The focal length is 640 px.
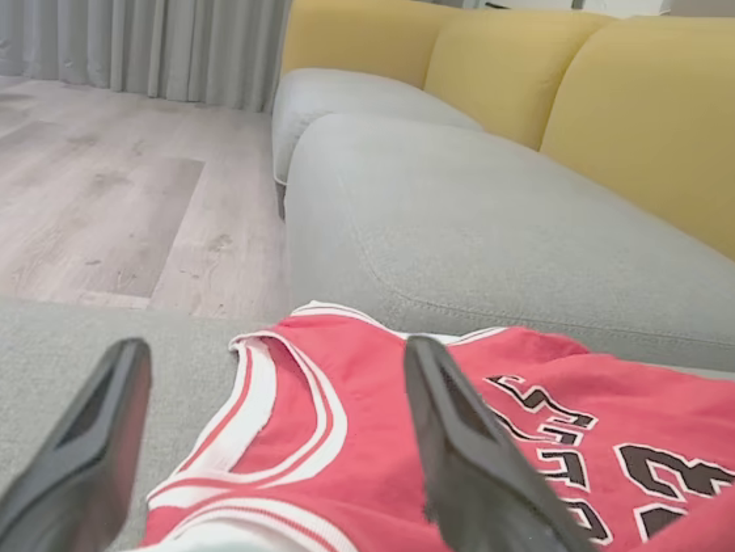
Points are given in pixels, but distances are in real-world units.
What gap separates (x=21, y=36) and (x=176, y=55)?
2.687ft

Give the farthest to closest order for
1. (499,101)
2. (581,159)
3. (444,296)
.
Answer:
(499,101)
(581,159)
(444,296)

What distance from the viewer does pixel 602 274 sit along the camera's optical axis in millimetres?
715

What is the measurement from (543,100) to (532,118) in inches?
1.96

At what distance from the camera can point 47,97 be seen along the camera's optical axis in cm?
285.5

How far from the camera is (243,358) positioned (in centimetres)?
35.0

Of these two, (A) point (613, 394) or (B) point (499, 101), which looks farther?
(B) point (499, 101)

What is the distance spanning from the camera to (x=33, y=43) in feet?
10.577

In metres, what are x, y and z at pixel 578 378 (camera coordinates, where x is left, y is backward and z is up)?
(-0.123, -0.397, -0.061)

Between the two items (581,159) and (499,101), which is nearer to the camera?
(581,159)

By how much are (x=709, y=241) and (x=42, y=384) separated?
101.9 centimetres

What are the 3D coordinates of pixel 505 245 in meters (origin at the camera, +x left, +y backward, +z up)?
(-0.147, -0.726, 0.031)

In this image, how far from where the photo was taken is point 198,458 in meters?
0.258

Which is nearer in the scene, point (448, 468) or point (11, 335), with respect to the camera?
point (448, 468)

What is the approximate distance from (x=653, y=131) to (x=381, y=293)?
2.739ft

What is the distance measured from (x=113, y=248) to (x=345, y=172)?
0.659m

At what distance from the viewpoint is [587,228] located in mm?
839

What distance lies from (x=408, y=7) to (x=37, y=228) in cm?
184.5

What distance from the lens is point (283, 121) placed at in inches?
76.87

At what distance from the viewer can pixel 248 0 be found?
3.339m

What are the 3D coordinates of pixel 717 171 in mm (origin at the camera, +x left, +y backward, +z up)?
(-535, -1074, 160)

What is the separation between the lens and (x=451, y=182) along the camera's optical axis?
3.077ft

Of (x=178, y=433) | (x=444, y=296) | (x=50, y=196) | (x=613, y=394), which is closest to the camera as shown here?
(x=178, y=433)
